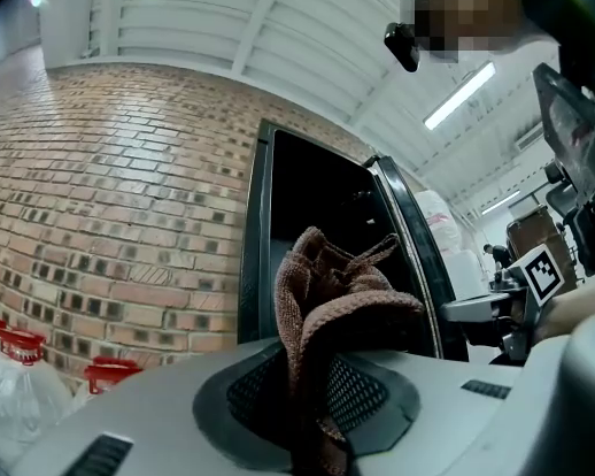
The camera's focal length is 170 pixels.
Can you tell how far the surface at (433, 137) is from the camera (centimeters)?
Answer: The surface at (433, 137) sits about 202.3 centimeters away.
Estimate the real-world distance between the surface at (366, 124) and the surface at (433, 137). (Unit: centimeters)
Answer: I'd say 117.8 centimeters.
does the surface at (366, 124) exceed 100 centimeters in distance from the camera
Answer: yep
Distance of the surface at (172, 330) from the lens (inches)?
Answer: The surface at (172, 330) sits about 15.1 inches away.
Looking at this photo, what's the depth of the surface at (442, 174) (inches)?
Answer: Roughly 101.9 inches.
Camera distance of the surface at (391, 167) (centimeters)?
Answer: The camera is 45.1 centimeters from the surface at (391, 167).
